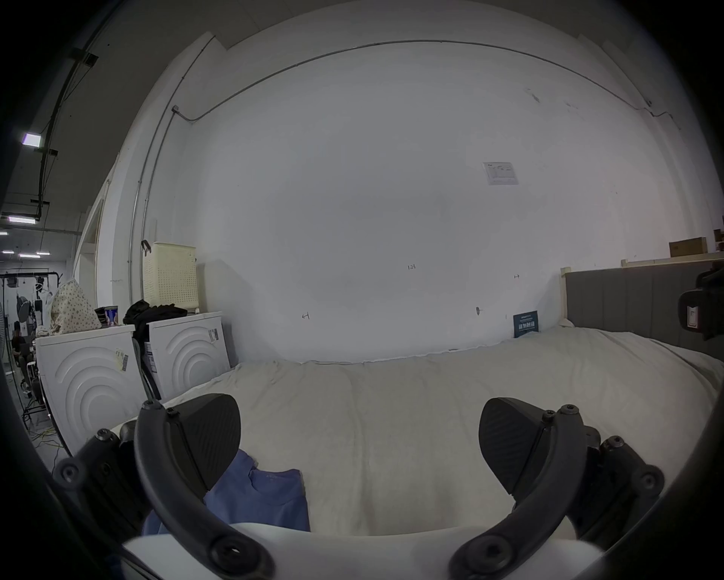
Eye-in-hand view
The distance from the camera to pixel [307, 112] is one hundred twenty-two centimetres.
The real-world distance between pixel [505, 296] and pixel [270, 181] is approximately one hundred sixty-six centimetres.
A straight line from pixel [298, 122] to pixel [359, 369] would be one hundred seventy-one centimetres long.
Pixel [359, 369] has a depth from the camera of ninety-four centimetres.
